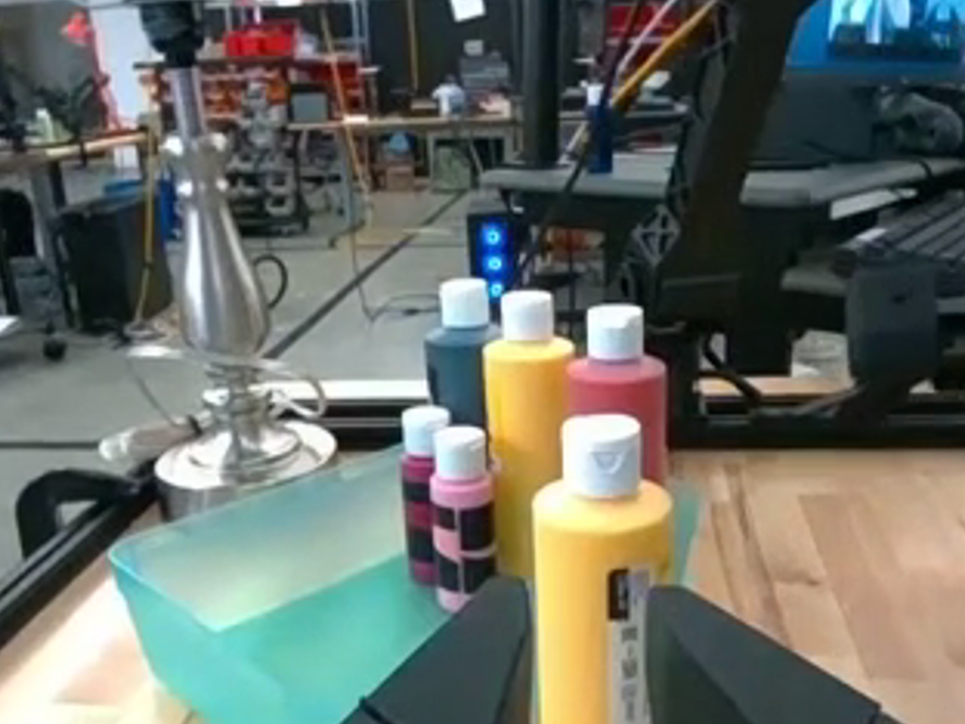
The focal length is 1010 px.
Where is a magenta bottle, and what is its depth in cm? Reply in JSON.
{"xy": [617, 375], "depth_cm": 47.4}
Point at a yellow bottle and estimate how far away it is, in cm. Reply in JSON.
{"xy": [601, 512], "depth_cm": 34.3}
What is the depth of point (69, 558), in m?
0.612
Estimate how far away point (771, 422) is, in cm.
75.0
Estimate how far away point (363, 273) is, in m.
4.351
